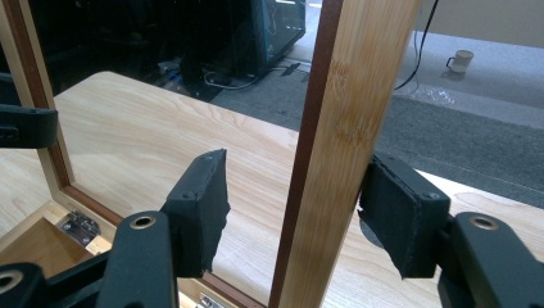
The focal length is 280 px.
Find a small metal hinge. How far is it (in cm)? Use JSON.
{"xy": [80, 227], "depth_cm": 21.1}
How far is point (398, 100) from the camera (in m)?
1.461
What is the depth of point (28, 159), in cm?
37.3
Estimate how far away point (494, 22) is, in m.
1.104
